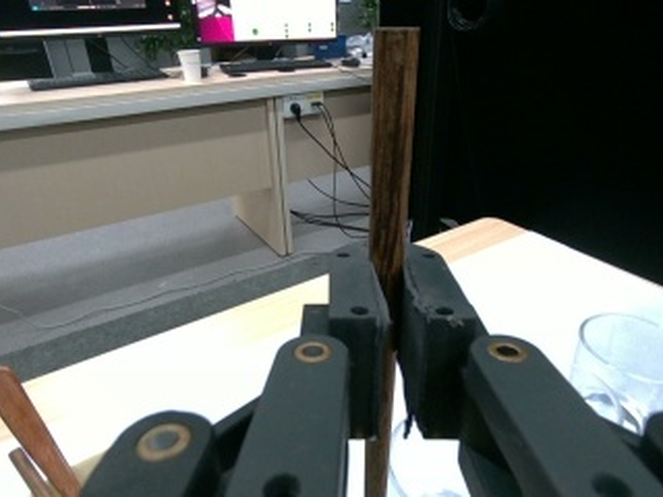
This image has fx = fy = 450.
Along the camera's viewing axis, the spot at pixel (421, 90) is 1.6 m out.
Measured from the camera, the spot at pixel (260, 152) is 1.7 m away.
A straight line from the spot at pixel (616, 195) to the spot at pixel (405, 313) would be 1.3 m long.
